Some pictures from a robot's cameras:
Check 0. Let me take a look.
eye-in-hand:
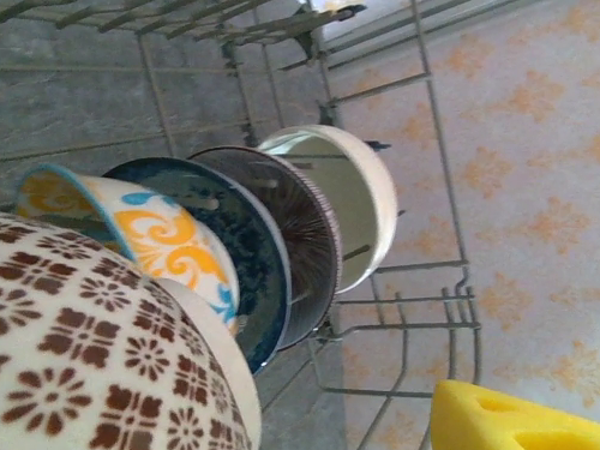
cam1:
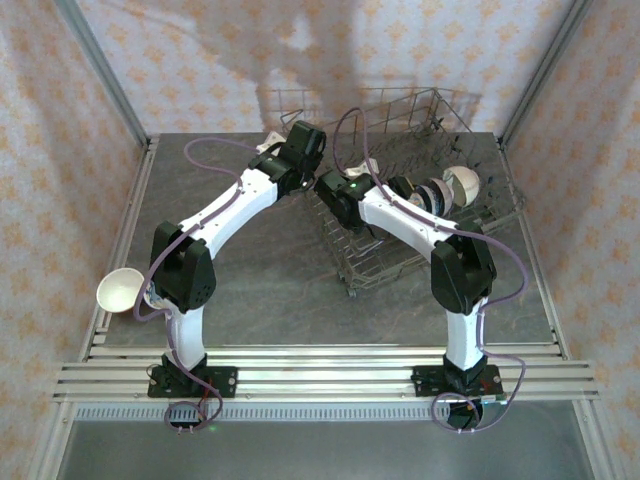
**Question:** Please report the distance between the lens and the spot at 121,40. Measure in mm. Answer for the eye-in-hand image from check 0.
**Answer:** 313

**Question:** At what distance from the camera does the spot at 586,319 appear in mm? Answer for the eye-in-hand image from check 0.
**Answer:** 442

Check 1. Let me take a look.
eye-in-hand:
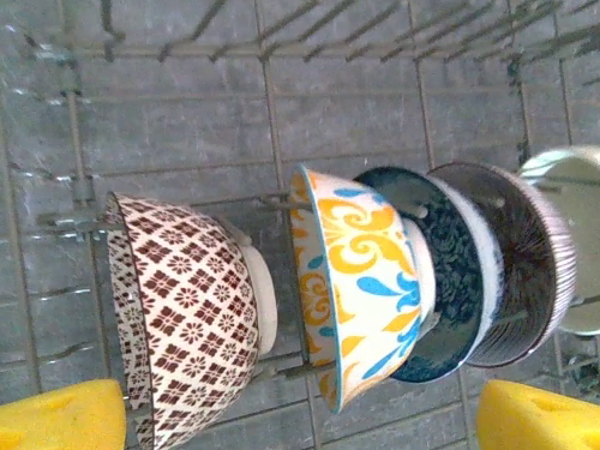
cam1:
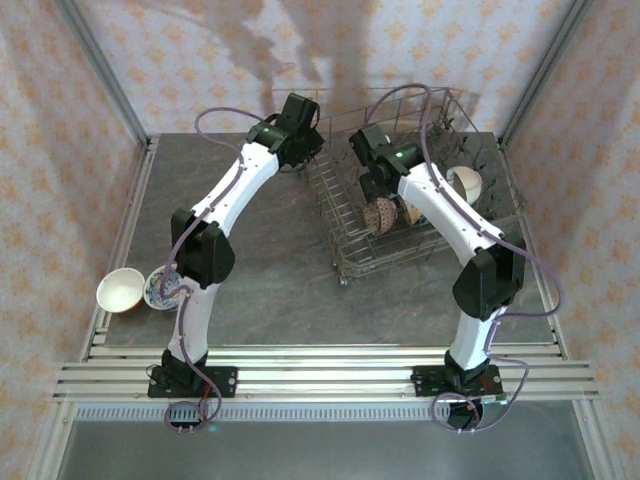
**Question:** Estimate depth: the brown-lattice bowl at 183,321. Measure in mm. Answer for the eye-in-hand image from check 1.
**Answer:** 160

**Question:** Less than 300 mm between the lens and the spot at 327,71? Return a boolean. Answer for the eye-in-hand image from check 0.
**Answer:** False

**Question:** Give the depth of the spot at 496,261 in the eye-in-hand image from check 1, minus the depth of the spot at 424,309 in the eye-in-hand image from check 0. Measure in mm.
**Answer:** -315

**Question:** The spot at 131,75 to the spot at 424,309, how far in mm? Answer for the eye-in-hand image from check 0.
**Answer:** 384

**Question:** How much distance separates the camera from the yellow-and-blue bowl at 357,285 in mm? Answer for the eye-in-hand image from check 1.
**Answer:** 182

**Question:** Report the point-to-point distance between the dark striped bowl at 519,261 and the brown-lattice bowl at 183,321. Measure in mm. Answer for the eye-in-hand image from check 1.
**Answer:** 156

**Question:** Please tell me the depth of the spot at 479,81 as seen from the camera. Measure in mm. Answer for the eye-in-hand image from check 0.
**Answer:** 534

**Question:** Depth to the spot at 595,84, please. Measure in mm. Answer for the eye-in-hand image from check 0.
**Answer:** 469

